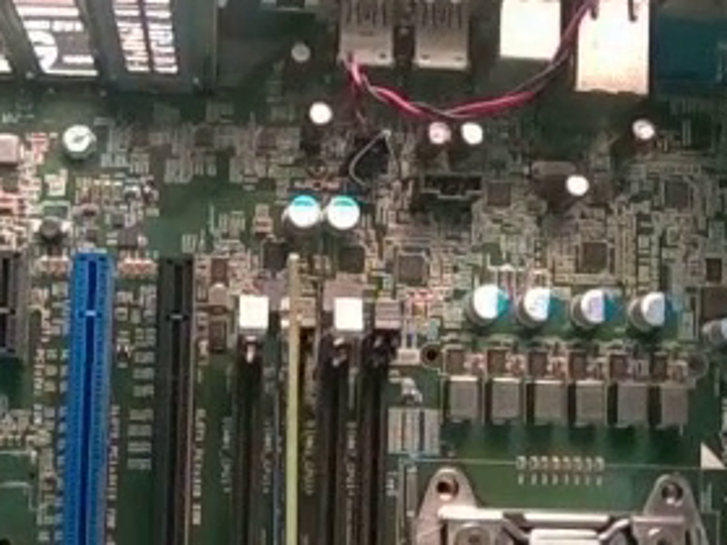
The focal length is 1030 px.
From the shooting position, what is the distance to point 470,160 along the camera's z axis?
26.8cm

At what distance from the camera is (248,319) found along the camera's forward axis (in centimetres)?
23.4

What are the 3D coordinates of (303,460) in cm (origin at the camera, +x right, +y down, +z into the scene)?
(-1.5, 4.6, 24.8)

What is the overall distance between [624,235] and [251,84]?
0.333 ft

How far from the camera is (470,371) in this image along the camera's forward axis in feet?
0.85

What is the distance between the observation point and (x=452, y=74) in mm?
260

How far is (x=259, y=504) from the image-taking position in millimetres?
243

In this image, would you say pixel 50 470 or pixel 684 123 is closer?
pixel 50 470

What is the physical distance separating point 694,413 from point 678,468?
1.4cm

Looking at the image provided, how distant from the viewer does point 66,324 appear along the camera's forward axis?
0.25 meters

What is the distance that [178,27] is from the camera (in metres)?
0.22

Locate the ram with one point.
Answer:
(290,538)

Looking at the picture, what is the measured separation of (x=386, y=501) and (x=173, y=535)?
0.05 metres

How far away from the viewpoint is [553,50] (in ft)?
0.81

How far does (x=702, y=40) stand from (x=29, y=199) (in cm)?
17.1

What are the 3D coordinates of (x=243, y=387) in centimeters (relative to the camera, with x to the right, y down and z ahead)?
(-2.9, 2.8, 24.8)

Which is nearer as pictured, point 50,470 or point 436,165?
point 50,470

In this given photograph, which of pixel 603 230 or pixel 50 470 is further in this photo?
pixel 603 230
